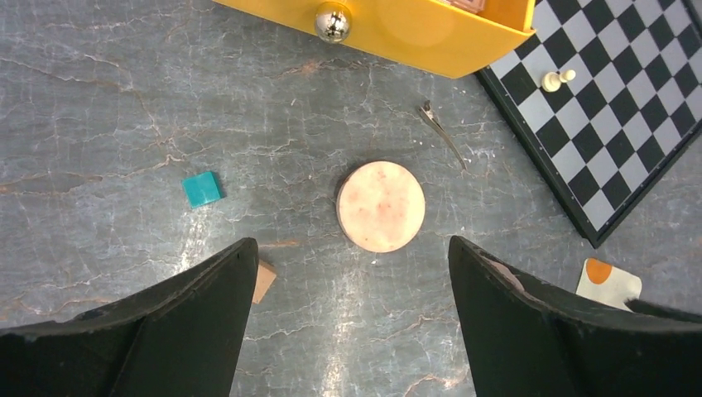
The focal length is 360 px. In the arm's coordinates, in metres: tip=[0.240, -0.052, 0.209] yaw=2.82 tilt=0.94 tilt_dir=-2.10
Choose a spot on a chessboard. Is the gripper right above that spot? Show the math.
Chessboard: pixel (605, 131)
Where the gripper would land: (298, 225)
Offset right in the image ≈ 0.354 m
Offset up in the image ≈ 0.104 m
Image right, in the arm's axes = (cos(yaw), sin(yaw)) = (cos(2.82), sin(2.82)) = (-0.949, 0.316)
Image up, in the arm's axes = (-sin(yaw), cos(yaw)) = (-0.316, -0.949)
Move = offset right * image right + offset up * image up = 0.354 * (-0.949, 0.316) + 0.104 * (-0.316, -0.949) = (-0.369, 0.013) m
New position = tip + move = (0.240, -0.052) + (-0.369, 0.013) = (-0.129, -0.039) m
Distance to move = sqrt((-0.369)^2 + 0.013^2) = 0.369 m
Lined up (within 0.02 m)? 0.369 >= 0.02, so no
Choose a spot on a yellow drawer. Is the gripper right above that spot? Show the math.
Yellow drawer: pixel (422, 33)
Where the gripper would land: (298, 225)
Offset right in the image ≈ 0.056 m
Offset up in the image ≈ 0.120 m
Image right, in the arm's axes = (cos(yaw), sin(yaw)) = (cos(2.82), sin(2.82)) = (-0.949, 0.316)
Image up, in the arm's axes = (-sin(yaw), cos(yaw)) = (-0.316, -0.949)
Move = offset right * image right + offset up * image up = 0.056 * (-0.949, 0.316) + 0.120 * (-0.316, -0.949) = (-0.091, -0.096) m
New position = tip + move = (0.240, -0.052) + (-0.091, -0.096) = (0.149, -0.148) m
Distance to move = sqrt((-0.091)^2 + (-0.096)^2) = 0.132 m
Lined up (within 0.02 m)? 0.132 >= 0.02, so no
